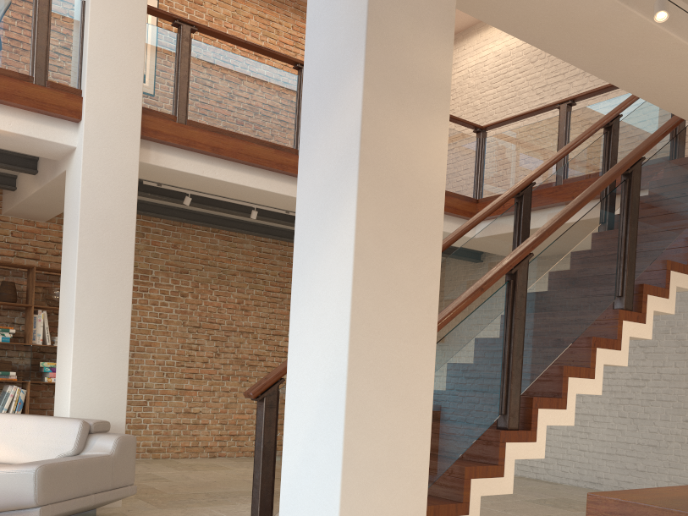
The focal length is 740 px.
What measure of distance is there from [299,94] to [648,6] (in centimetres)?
429

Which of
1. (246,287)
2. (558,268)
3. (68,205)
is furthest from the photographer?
(246,287)

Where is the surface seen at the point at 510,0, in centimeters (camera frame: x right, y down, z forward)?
(74, -112, 349)

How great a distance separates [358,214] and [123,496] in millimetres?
3422

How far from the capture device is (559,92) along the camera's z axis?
388 inches

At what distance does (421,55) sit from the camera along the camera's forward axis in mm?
3126

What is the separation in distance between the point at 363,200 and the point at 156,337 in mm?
7002

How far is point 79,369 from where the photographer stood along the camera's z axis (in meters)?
5.83

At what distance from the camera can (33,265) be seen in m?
8.64

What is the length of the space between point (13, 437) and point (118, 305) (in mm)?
1323

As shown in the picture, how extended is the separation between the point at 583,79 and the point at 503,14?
6453 millimetres

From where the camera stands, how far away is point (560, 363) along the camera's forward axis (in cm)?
451

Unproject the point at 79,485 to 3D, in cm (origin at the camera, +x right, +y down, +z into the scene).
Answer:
(-173, 148, 473)

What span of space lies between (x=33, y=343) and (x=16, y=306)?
49 cm

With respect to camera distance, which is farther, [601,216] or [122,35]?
[122,35]

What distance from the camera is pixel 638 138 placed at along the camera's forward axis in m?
6.38

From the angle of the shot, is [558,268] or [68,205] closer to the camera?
[558,268]

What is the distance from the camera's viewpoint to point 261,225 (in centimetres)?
956

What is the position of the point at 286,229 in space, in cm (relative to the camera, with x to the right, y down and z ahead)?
(-74, -34, 976)

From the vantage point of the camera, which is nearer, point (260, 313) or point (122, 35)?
point (122, 35)

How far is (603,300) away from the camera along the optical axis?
4.51m

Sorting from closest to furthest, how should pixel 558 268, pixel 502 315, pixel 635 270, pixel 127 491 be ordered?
pixel 502 315 → pixel 558 268 → pixel 635 270 → pixel 127 491

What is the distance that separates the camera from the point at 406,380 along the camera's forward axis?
293 centimetres
